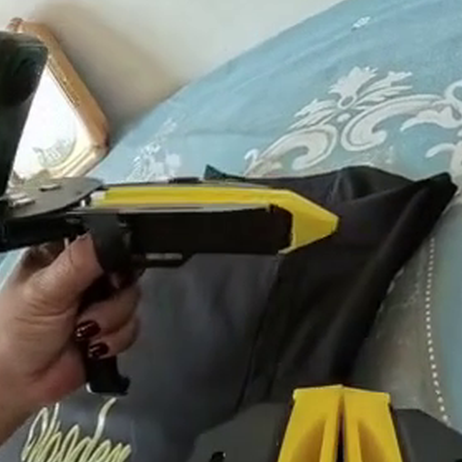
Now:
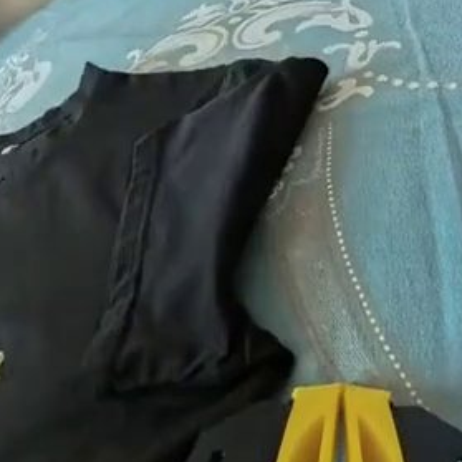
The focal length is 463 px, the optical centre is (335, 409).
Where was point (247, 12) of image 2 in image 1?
[355, 108]
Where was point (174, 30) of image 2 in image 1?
[288, 129]
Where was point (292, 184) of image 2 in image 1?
[392, 307]
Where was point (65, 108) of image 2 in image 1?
hidden
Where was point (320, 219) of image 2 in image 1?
[416, 349]
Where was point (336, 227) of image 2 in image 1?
[432, 359]
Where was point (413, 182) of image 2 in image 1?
out of view
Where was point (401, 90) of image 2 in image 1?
out of view
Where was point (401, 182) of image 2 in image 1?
out of view
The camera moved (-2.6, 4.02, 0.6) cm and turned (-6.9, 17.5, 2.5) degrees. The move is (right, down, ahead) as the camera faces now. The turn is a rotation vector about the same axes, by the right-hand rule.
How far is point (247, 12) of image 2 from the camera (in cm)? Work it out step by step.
In image 1: (355, 108)
Lens distortion: too large to triangulate
Depth: about 35.0 cm
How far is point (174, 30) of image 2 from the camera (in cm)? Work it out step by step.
In image 1: (288, 129)
Lens distortion: too large to triangulate
Depth: about 37.3 cm
